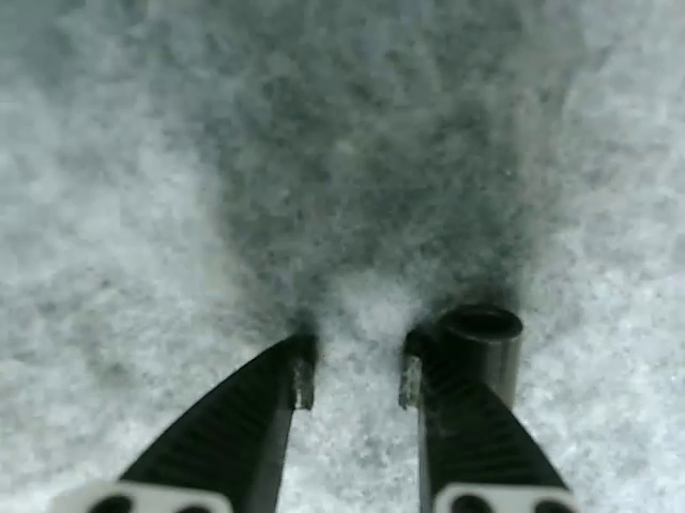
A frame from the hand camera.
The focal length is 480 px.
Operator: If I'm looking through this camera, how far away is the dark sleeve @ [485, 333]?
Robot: ~102 mm
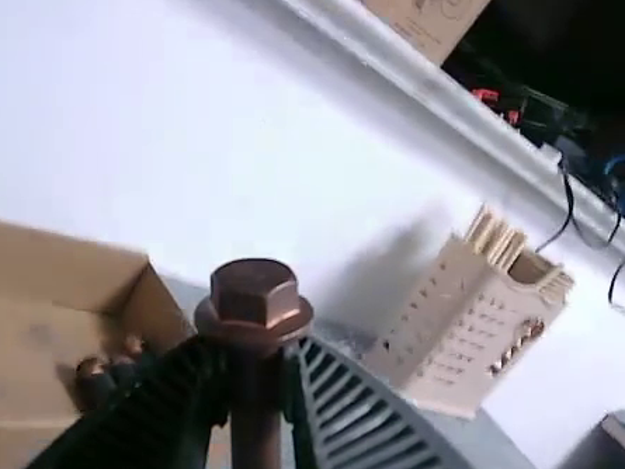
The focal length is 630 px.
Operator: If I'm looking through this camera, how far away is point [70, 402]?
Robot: ~335 mm
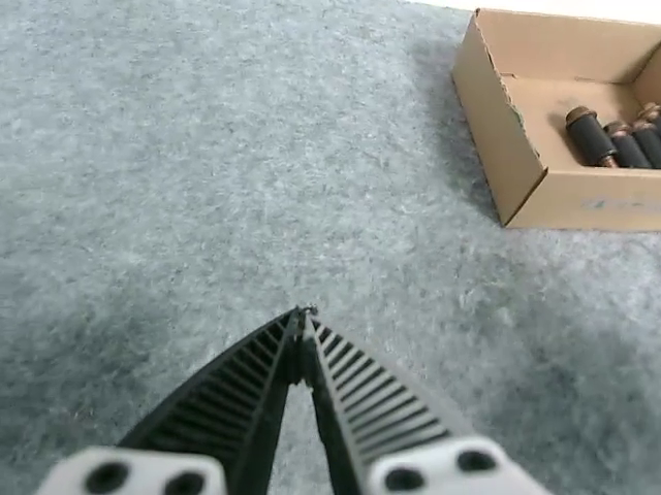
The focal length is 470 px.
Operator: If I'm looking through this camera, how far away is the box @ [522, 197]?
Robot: ~259 mm
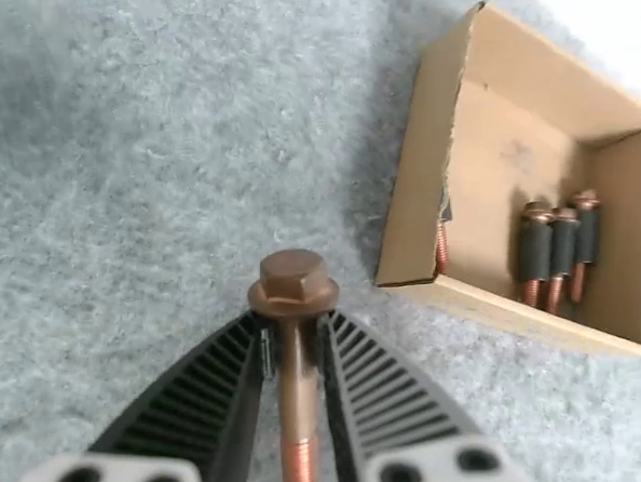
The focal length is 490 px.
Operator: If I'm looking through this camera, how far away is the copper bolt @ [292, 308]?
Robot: ~107 mm
